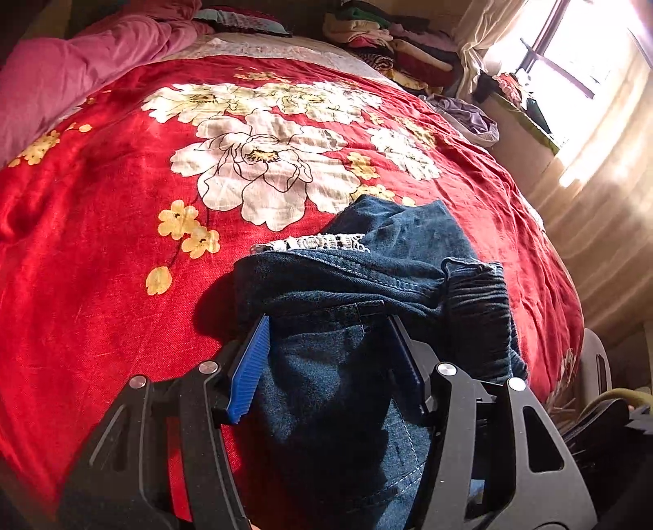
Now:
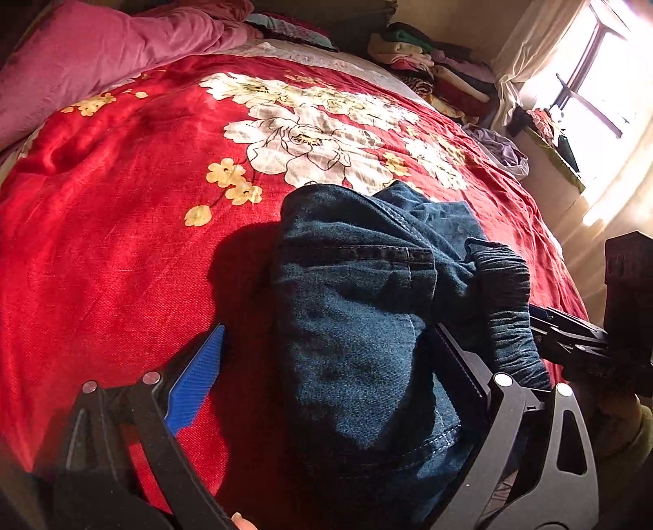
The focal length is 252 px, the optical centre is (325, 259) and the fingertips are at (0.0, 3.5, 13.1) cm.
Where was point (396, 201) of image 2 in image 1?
[362, 220]
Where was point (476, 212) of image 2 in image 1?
[452, 203]
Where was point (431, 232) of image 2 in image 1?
[397, 264]
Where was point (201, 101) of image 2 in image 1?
[143, 129]
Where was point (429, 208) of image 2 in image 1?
[400, 220]
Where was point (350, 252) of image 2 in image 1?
[301, 321]
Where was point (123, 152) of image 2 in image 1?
[72, 208]
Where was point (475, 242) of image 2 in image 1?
[450, 262]
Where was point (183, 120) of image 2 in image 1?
[126, 158]
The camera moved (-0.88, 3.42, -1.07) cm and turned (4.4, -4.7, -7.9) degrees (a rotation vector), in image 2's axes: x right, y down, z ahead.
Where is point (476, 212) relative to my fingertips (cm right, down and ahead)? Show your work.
Same point in image 1: (452, 203)
Lens distortion: too large to triangulate
Depth ≈ 26.2 cm
Right of the camera ≈ 18.2 cm
Down from the camera ≈ -5.7 cm
Offset = (right, down, depth) - fingertips = (18.2, -5.7, 26.2) - (0.0, 3.5, 13.1) = (18.2, -9.2, 13.1) cm
Is that point where the fingertips would close? no
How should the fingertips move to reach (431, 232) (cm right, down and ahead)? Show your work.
Same point in image 1: (397, 264)
Lens distortion: small
Corrected for the turn = (397, 264) rotated by (-4.4, 4.7, 7.9) degrees = (418, 295)
Parallax in y = 295 - 232 = 63 px
Pixels from centre = 295 - 259 = 36 px
Depth = (focal length × move down - pixels from centre × move ahead) / parallax = (252 × 3.42 - 36 × (-1.07)) / 63 = (861.84 - (-38.52)) / 63 = 900.36 / 63 = 14.3 cm
Right of the camera ≈ 6.4 cm
Down from the camera ≈ -1.7 cm
Offset = (right, down, depth) - fingertips = (6.4, -1.7, 14.3) - (0.0, 3.5, 13.1) = (6.4, -5.2, 1.2) cm
Is that point where the fingertips would close? no
